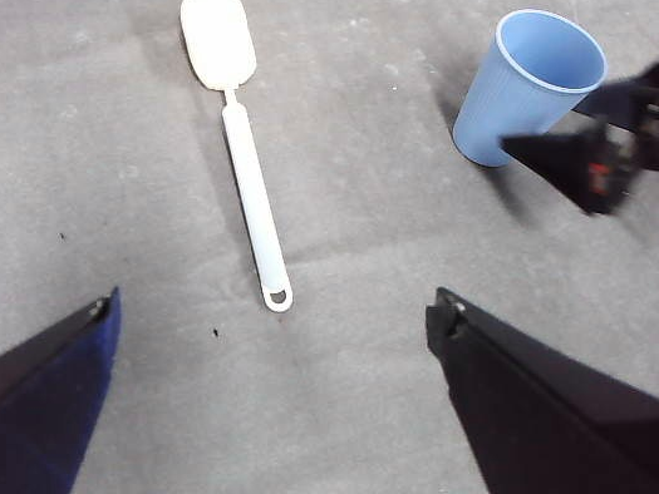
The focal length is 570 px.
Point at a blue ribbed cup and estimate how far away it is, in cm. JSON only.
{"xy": [541, 64], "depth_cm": 44.2}
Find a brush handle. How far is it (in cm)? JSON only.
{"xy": [262, 233], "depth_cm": 39.5}
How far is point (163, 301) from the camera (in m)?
0.371
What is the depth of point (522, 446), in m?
0.094
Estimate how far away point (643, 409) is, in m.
0.080
